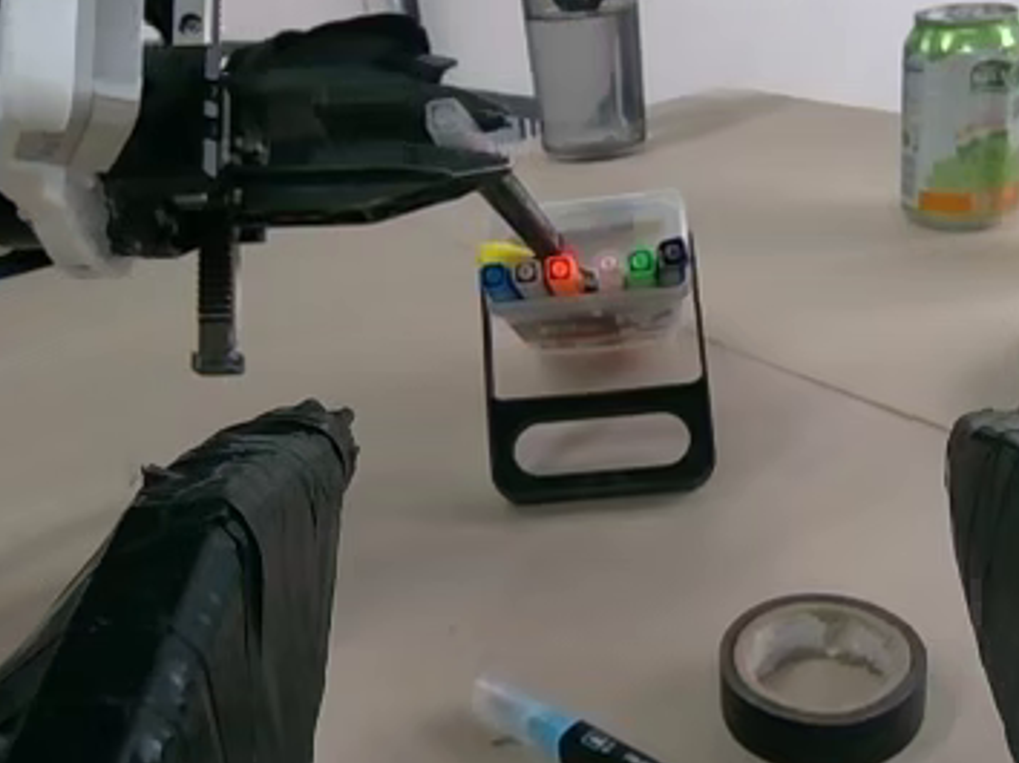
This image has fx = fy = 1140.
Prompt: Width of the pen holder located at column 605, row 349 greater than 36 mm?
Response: Yes.

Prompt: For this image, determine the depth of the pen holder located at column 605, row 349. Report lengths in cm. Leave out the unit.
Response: 40

